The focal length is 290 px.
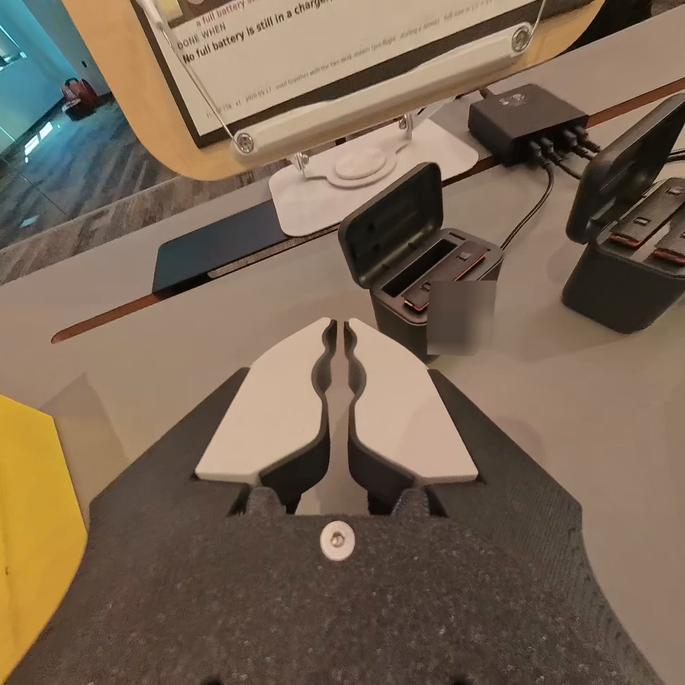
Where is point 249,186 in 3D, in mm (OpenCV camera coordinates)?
(-130, -219, 401)

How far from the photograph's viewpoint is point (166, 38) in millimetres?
171

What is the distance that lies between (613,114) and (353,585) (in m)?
0.46

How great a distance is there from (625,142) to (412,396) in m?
0.16

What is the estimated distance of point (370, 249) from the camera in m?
0.17

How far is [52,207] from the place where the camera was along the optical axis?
8.652 ft

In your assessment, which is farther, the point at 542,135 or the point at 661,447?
the point at 542,135

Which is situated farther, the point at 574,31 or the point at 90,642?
the point at 574,31

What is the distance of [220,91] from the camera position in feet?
0.64

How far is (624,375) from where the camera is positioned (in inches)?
6.39

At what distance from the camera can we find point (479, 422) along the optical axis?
77 millimetres

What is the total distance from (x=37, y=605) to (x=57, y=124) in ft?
23.54

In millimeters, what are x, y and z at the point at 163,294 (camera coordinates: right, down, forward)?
(-200, -54, 321)

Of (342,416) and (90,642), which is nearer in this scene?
(90,642)

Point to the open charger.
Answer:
[418, 274]

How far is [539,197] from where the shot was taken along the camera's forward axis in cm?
25.5

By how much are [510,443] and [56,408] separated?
349 mm

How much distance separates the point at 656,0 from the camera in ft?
6.51
